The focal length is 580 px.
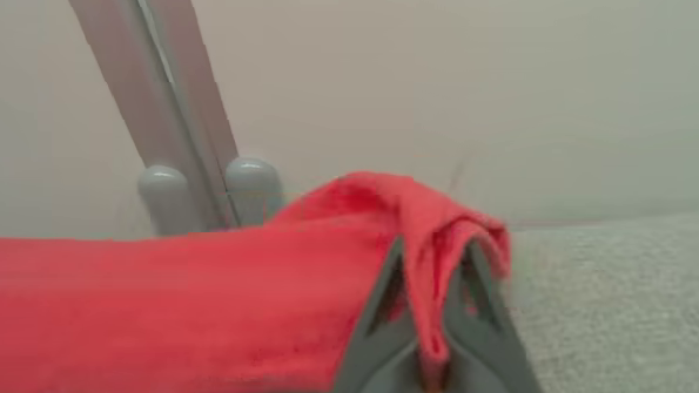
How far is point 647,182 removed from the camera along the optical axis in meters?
0.437

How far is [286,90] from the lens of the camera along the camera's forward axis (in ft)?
1.362

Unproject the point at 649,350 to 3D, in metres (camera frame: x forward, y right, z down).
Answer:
(0.137, 0.074, 0.038)

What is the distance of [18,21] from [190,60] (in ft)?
0.362

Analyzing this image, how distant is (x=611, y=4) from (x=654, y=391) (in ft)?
0.997

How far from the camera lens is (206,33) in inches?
15.48

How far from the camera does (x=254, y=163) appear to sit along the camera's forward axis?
0.451m

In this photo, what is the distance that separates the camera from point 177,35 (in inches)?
15.59

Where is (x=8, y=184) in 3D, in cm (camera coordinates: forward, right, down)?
(47.9, -26.5, -0.9)

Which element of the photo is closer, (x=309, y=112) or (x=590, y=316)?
(x=590, y=316)

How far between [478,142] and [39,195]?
34.7cm

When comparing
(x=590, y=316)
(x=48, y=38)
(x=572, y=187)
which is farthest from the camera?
(x=572, y=187)

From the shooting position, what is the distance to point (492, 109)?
410 mm

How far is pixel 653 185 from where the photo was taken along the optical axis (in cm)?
43.8

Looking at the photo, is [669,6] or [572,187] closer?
[669,6]

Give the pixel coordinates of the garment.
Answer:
[15, 311]

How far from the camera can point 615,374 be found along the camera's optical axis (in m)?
0.132

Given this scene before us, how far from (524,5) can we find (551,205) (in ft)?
0.550
